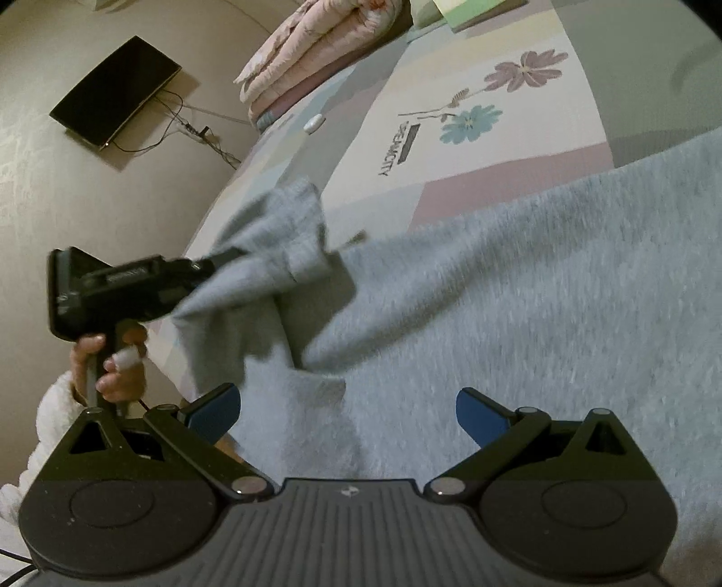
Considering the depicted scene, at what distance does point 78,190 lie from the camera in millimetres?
1196

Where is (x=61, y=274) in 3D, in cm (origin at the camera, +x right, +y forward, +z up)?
(-26.8, 22.5, 3.4)

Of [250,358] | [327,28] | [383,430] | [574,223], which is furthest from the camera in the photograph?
[327,28]

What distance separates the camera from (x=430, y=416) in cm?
17.9

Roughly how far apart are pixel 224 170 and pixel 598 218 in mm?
1953

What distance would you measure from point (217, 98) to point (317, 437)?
7.080ft

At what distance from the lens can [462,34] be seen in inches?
16.65

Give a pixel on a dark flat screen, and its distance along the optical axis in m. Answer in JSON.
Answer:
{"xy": [115, 93], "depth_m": 1.170}

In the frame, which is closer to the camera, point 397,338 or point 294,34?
point 397,338

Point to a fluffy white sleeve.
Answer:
(50, 416)

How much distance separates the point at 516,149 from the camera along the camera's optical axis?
0.752ft

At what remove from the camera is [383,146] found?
0.39m

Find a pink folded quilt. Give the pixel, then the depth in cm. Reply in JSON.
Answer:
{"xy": [316, 45], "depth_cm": 81.9}

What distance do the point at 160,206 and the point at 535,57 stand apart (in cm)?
175.3

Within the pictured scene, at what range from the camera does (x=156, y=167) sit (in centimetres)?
147.1

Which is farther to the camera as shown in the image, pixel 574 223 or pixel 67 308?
pixel 67 308

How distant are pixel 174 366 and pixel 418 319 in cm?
55.5

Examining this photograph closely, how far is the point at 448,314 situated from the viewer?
0.657ft

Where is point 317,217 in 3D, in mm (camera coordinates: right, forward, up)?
(-27, 261, 74)

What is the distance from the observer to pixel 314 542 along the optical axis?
41 mm
